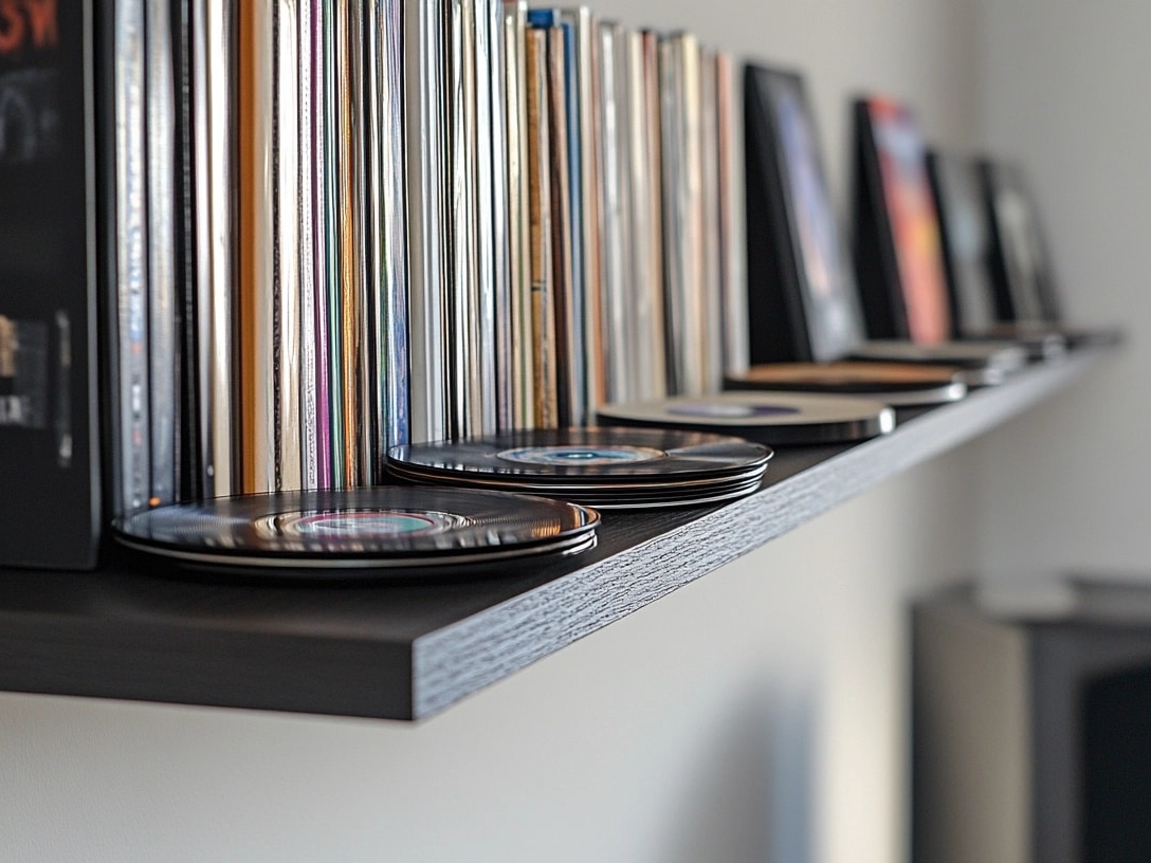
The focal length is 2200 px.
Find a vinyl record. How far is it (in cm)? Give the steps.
Position in the image: (359, 528)
Opposite edges: (119, 532), (595, 522)
Apparent span = sqrt((595 - 119)^2 + (532 - 522)^2) = 476 px
Real span: about 27.3 cm
Distance from the camera = focal length * real span / apparent span = 2200 * 27.3 / 476 = 126.2 cm
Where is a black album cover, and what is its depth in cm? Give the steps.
Position in the image: (792, 232)
Opposite edges: (767, 68), (807, 361)
Apparent span = sqrt((807 - 767)^2 + (361 - 68)^2) = 296 px
Real span: about 33.5 cm
Distance from the camera = focal length * real span / apparent span = 2200 * 33.5 / 296 = 249.0 cm
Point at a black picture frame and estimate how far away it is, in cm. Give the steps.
Position in the image: (1017, 249)
Opposite edges: (997, 159), (1034, 323)
Apparent span = sqrt((1034 - 997)^2 + (323 - 159)^2) = 168 px
Real span: about 31.5 cm
Distance from the camera = focal length * real span / apparent span = 2200 * 31.5 / 168 = 412.5 cm
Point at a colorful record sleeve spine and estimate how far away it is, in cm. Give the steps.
Position in the image: (541, 232)
Opposite edges: (534, 28), (544, 425)
Apparent span = sqrt((544 - 534)^2 + (425 - 28)^2) = 397 px
Real span: about 31.6 cm
Distance from the camera = focal length * real span / apparent span = 2200 * 31.6 / 397 = 175.1 cm
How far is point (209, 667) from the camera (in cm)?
113.3
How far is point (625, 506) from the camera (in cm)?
144.7
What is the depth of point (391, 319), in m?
1.516
